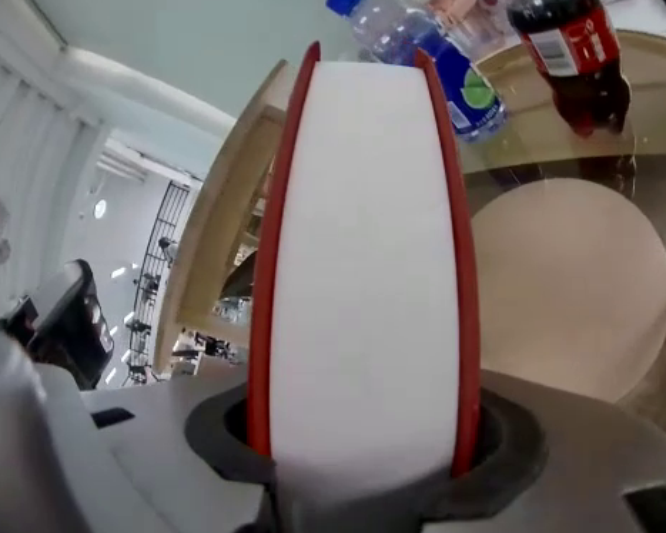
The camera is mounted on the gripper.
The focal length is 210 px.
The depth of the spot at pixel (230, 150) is 40.5 centimetres.
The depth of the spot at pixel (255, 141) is 45.9 centimetres.
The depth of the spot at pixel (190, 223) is 38.6 centimetres.
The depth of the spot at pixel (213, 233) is 45.5 centimetres.
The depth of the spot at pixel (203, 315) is 51.0 centimetres.
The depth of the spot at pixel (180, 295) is 42.7 centimetres.
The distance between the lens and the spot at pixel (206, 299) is 50.2 centimetres.
